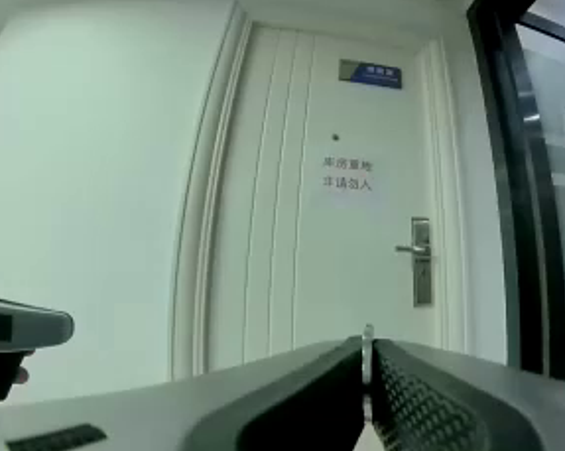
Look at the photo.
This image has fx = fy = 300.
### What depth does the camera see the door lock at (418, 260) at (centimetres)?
102.2cm.

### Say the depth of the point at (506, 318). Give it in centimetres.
93.3cm.

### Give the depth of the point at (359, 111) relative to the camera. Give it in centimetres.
114.2cm.

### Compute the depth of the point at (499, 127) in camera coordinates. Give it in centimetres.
101.3cm.

